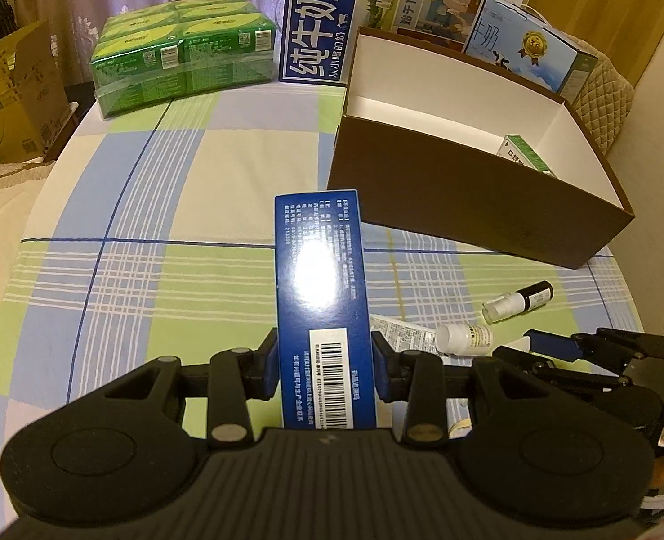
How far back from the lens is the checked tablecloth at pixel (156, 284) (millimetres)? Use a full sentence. Relative to the camera, the checked tablecloth at pixel (156, 284) sits at a depth of 271 millimetres.
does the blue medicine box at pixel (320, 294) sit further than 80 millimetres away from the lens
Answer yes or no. yes
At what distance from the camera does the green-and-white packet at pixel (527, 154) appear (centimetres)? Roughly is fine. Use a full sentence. The estimated depth of the green-and-white packet at pixel (527, 154) from the camera is 37 centimetres.
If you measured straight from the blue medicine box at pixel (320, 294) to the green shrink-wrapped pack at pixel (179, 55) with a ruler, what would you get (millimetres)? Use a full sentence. A string stretched from the blue medicine box at pixel (320, 294) to the green shrink-wrapped pack at pixel (179, 55) would measure 409 millimetres.
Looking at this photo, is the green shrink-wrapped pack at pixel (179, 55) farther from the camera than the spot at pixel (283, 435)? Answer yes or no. yes
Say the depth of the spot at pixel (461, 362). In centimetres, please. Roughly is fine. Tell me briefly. The spot at pixel (461, 362) sits 28 centimetres from the camera.
